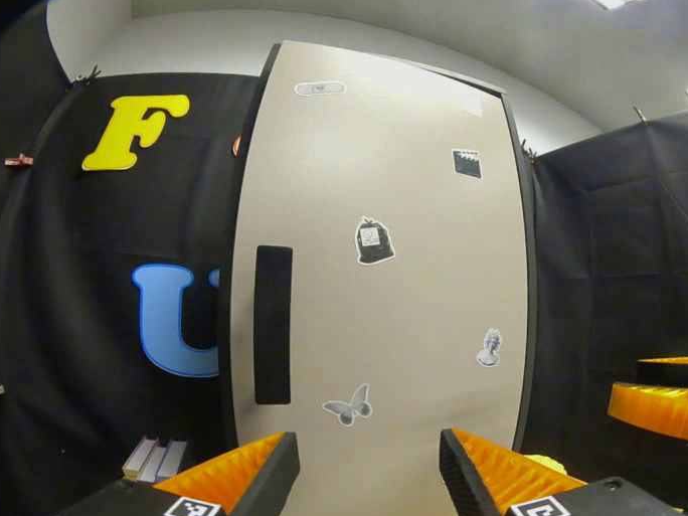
What's the extra depth of point column 165, row 185 beyond the tall beige cabinet door at pixel column 381, row 319?
16.1 inches
camera to point column 583, row 149 longer than camera to point column 252, row 423? Write 1 for yes and 0 for no.
1
is point column 549, row 280 nearer to camera compared to point column 426, row 60
Write 1 for yes and 0 for no.
1
Estimate the distance from the camera to point column 192, row 100.
31.7 inches
